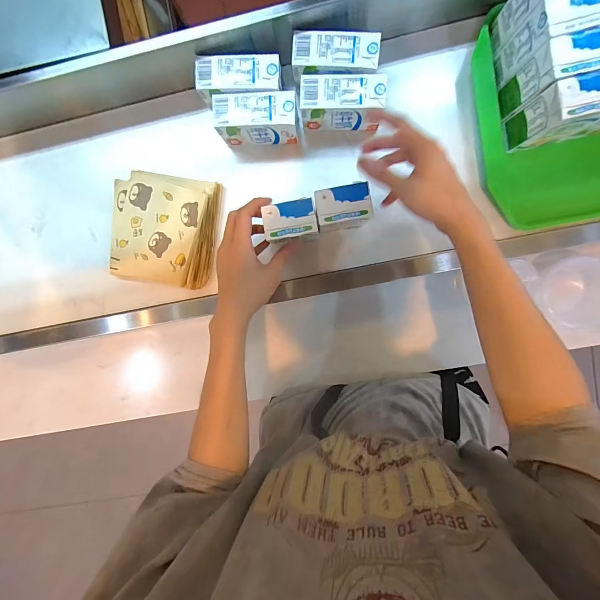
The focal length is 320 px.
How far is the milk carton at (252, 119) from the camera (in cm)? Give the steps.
Opposite edges: (213, 123), (301, 119)
Physical size ≈ 12.2 cm
Apparent size = sqrt((301 - 213)^2 + (123 - 119)^2) = 88 px
Distance = focal length * physical size / apparent size = 320 * 12.2 / 88 = 44.4 cm
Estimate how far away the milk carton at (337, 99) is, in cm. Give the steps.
Opposite edges: (298, 102), (386, 102)
Physical size ≈ 11.7 cm
Apparent size = 386 - 298 = 88 px
Distance = focal length * physical size / apparent size = 320 * 11.7 / 88 = 42.5 cm
